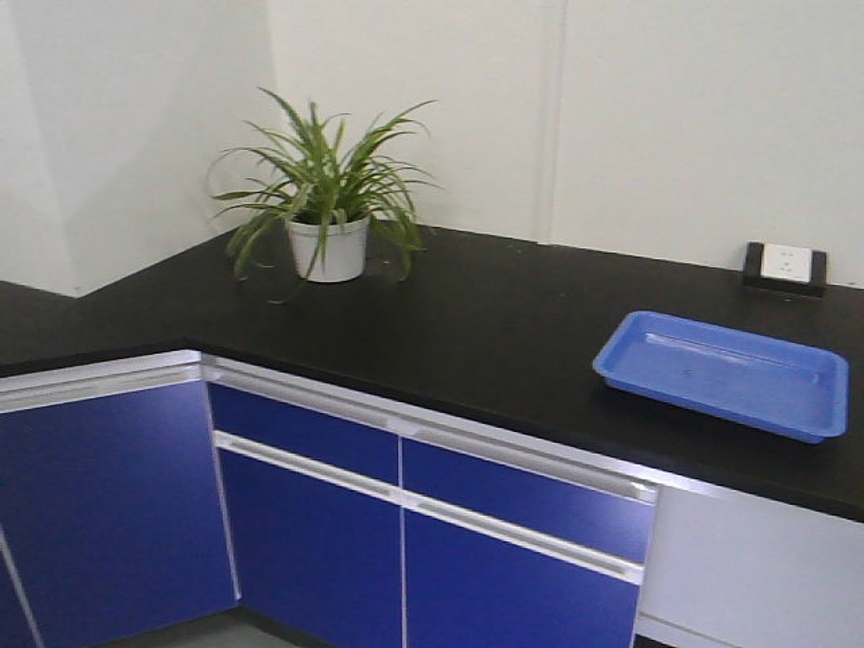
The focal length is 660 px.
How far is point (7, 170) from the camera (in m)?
1.13
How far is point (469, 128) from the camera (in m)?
1.51
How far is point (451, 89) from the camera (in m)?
1.49
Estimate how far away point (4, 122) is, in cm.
110.6
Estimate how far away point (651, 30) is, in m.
1.31
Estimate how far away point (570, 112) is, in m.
1.42
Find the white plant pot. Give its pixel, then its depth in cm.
(339, 247), 149.5 cm
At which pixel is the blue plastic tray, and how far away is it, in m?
(798, 392), 0.950 m
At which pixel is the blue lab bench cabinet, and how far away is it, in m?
(137, 493), 1.250 m
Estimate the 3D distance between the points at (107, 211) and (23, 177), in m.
0.20
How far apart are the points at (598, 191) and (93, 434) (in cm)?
111.0
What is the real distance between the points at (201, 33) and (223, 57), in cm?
9.1
